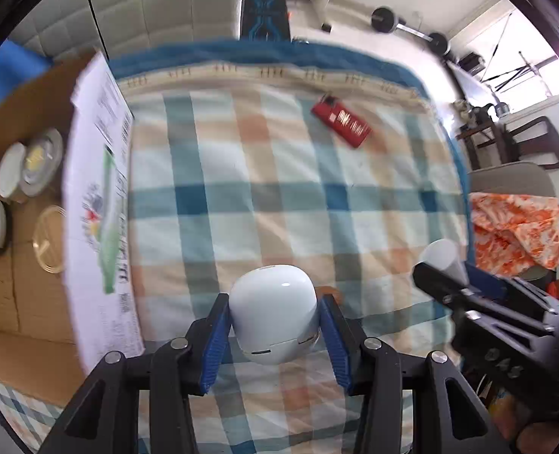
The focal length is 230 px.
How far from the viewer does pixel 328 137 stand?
26.2 cm

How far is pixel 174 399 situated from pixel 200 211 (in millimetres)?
192

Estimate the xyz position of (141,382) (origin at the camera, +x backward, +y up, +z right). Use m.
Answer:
(-0.063, -0.059, -0.053)

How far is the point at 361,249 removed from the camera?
0.26 meters

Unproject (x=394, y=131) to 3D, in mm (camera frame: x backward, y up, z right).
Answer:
(-272, 133, 157)

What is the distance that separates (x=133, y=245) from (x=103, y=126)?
12.4 cm

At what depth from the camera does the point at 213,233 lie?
0.737ft

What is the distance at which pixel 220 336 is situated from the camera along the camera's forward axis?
0.306 feet

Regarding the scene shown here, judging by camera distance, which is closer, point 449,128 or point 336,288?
point 336,288

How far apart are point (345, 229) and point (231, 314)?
0.590 feet

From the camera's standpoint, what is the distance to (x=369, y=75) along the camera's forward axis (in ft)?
0.87

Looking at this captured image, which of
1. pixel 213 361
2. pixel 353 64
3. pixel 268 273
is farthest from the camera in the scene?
pixel 353 64

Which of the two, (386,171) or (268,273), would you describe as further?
(386,171)

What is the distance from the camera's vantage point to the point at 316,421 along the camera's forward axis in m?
0.22

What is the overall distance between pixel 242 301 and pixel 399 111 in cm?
32.3

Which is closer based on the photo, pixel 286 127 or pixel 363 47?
pixel 286 127

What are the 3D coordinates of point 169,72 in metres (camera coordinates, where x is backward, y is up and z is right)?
(-0.218, 0.195, -0.135)

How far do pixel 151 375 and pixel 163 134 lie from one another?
0.24 m

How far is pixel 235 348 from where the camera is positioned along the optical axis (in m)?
0.22

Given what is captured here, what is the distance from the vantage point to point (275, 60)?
0.24 metres

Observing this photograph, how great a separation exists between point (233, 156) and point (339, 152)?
0.407 feet

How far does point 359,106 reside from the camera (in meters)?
0.26

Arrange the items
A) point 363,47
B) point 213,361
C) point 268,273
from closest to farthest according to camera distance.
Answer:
point 213,361 → point 268,273 → point 363,47
